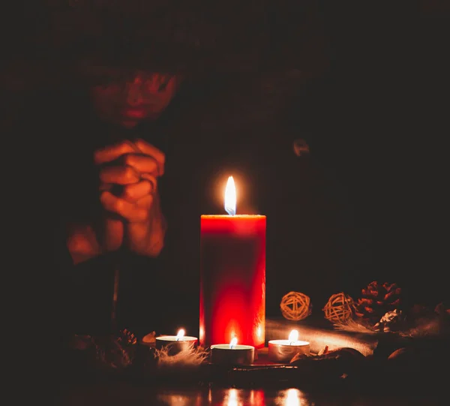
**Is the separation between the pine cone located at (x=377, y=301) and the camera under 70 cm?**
No

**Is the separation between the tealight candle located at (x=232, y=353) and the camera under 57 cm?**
No

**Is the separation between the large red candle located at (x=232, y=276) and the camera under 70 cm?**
No

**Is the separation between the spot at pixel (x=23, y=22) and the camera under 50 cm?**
No

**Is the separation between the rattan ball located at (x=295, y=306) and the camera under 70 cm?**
No

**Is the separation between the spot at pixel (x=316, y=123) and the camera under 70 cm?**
No

